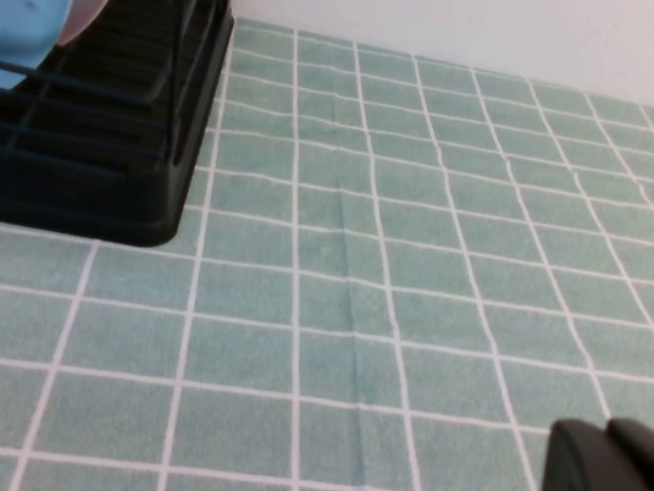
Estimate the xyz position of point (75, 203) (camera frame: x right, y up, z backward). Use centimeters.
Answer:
(-11.9, 2.0, -34.7)

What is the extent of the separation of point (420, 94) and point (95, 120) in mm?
270

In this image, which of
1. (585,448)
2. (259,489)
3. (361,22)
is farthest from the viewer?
(361,22)

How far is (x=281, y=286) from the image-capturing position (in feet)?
1.188

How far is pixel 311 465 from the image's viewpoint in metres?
0.285

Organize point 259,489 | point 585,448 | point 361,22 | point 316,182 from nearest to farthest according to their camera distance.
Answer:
point 585,448 < point 259,489 < point 316,182 < point 361,22

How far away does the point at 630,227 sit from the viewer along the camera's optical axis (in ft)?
1.609

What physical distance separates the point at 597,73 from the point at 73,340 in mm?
508

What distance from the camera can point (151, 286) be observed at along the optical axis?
34.0 cm

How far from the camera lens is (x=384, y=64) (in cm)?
59.9

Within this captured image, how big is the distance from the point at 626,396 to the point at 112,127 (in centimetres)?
29.3

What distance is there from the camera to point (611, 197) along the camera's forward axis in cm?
51.8

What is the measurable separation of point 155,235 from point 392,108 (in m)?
0.245

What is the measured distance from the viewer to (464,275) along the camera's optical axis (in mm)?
407

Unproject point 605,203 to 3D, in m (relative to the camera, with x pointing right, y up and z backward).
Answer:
(0.188, 0.028, -0.509)

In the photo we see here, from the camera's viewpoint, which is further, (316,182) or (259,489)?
(316,182)

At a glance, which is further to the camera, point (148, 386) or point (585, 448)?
point (148, 386)

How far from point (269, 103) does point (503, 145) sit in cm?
17.1

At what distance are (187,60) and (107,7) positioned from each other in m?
0.105

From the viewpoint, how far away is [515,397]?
34.3cm

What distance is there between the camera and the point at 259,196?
418mm

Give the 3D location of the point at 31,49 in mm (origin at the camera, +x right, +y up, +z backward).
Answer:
(-150, 99, -374)
